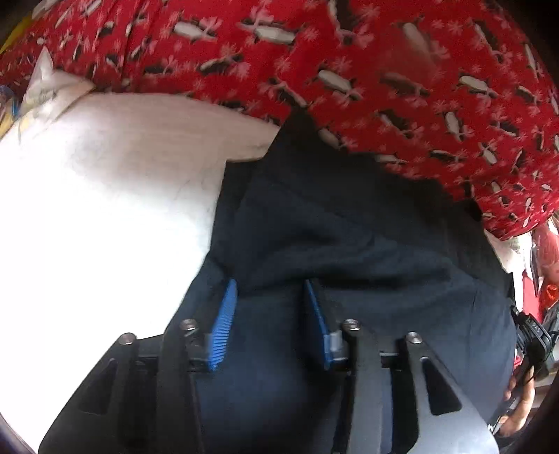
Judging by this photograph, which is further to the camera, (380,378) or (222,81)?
(222,81)

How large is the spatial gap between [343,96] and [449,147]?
151 mm

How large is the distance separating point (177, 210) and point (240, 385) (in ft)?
0.402

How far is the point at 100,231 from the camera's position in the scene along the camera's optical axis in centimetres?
12.8

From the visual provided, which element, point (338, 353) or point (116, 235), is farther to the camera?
point (116, 235)

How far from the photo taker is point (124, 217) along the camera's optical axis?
0.448ft

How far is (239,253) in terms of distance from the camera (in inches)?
5.16

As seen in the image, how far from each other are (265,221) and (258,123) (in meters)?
0.133

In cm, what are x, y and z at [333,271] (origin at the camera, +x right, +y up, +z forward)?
(4.0, -2.8, 13.4)

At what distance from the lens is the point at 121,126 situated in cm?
17.3

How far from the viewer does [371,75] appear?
158 millimetres

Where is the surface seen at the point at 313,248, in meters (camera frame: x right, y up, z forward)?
(0.027, -0.013, 0.136)

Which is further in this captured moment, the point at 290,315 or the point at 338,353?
the point at 290,315

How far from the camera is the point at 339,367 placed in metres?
0.066

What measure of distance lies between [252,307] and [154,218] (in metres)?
0.093

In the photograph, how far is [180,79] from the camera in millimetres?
204

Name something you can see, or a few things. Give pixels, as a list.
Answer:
- large dark navy garment [349, 237]

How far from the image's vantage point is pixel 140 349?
0.066m
